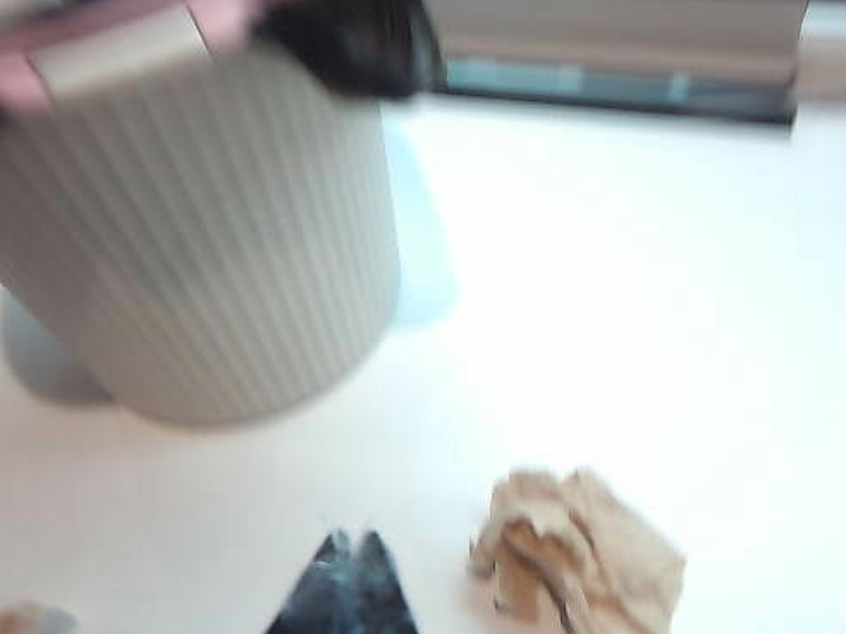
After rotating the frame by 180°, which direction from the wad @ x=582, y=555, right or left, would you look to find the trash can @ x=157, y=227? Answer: right
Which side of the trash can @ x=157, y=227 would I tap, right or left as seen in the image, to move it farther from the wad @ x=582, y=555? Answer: right
